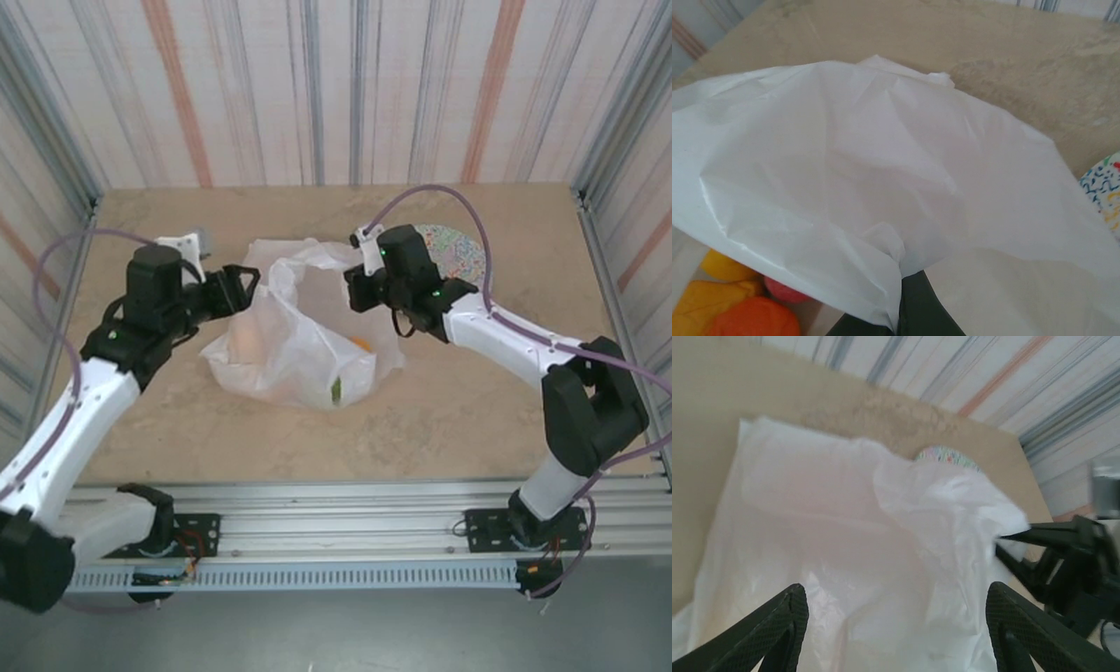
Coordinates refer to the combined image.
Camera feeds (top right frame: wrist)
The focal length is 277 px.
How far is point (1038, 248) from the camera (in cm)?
22.6
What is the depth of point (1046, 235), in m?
0.23
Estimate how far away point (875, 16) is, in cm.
45.5
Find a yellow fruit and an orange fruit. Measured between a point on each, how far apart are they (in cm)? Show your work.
Yellow fruit: at (723, 265), depth ~ 23.7 cm
Orange fruit: at (752, 318), depth ~ 21.0 cm
Difference across the image ~ 5.1 cm
Depth difference = 23.7 - 21.0 = 2.7 cm
Distance = sqrt(difference across the image**2 + depth difference**2) = sqrt(5.1**2 + 2.7**2) = 5.8 cm
